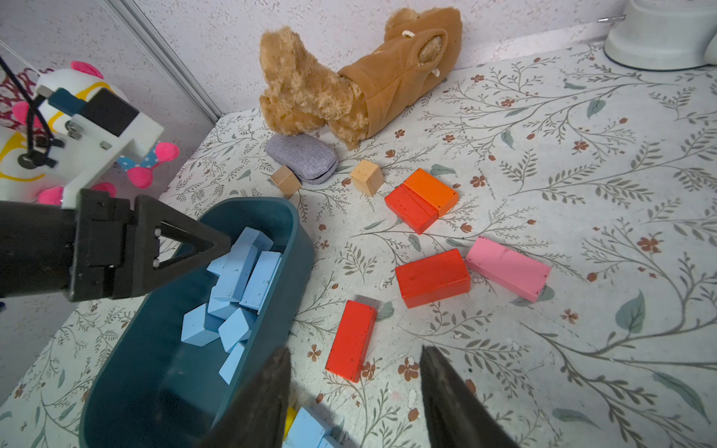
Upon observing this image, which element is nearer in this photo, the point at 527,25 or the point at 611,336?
the point at 611,336

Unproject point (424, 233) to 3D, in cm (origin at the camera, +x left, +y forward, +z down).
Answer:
(-7.7, 27.8, 1.5)

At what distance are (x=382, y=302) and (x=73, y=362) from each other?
1.513 feet

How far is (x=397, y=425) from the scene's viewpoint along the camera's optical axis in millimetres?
197

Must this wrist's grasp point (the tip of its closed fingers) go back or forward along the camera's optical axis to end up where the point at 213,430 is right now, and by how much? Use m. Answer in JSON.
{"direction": "back", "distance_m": 0.036}

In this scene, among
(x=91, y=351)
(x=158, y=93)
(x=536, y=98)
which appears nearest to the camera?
(x=536, y=98)

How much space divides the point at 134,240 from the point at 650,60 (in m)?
0.536

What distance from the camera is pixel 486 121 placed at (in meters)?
0.335

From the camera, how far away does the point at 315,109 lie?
31.6cm

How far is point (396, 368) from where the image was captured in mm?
218

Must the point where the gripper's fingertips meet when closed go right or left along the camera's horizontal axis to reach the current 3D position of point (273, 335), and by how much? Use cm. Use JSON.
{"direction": "left", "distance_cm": 7.7}

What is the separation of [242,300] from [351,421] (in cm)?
15.2

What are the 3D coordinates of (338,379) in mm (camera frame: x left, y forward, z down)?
(16, 229, 137)

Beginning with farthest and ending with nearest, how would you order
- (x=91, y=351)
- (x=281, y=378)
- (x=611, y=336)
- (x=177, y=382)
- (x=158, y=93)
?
(x=158, y=93)
(x=91, y=351)
(x=177, y=382)
(x=611, y=336)
(x=281, y=378)

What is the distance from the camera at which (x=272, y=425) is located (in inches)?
3.12

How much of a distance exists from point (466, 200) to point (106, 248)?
12.50 inches

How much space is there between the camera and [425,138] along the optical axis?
35.7 centimetres

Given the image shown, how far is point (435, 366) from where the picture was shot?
0.270 feet

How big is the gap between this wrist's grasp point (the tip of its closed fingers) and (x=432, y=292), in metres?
0.141

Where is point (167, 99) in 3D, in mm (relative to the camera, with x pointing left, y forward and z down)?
(455, 605, -270)

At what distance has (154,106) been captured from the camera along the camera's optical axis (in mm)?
582

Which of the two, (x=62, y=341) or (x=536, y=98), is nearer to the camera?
(x=536, y=98)

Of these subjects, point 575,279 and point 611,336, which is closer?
point 611,336

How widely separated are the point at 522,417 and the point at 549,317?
0.238 ft

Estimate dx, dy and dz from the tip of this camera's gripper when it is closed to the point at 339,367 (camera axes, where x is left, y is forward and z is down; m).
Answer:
(0.015, 0.125, 0.071)

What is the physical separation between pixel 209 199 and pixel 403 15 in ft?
1.385

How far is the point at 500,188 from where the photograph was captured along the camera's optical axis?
275 millimetres
